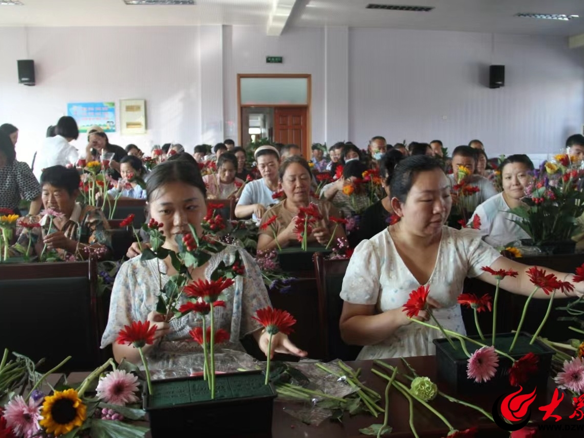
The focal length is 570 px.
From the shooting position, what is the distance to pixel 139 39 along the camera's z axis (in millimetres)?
10333

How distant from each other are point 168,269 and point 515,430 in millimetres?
978

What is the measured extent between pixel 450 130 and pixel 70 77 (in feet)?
23.7

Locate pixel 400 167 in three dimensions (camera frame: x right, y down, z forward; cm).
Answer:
(34, -16, 180)

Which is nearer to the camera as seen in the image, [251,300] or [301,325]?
[251,300]

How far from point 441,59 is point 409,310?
10836 mm

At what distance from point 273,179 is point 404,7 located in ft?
20.0

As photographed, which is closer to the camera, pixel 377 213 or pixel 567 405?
pixel 567 405

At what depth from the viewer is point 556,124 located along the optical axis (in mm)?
11742

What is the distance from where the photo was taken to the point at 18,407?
946mm

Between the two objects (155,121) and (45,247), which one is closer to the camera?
(45,247)

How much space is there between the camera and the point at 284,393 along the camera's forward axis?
1144mm

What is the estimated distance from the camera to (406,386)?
3.88ft

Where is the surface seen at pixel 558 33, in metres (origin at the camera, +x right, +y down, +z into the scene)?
(5.30, -3.69, 11.31)

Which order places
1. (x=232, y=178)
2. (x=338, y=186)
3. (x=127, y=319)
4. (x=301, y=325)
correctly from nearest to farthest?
(x=127, y=319) → (x=301, y=325) → (x=338, y=186) → (x=232, y=178)

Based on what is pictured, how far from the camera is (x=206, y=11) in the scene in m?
9.32

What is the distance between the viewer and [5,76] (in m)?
10.2

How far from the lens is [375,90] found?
1093 cm

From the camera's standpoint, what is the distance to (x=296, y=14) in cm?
951

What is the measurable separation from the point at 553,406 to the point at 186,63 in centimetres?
1016

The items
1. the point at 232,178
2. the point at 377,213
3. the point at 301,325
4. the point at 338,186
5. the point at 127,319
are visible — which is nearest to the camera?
the point at 127,319

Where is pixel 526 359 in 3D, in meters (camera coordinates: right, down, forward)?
(0.43, 0.26, 1.04)

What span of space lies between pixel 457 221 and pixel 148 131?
27.4 ft
